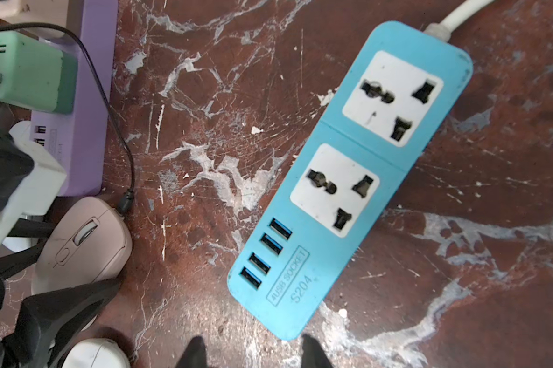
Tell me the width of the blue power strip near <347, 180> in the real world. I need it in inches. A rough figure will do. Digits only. 2
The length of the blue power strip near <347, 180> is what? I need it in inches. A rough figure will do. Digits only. 6
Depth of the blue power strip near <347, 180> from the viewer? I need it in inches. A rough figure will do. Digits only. 6
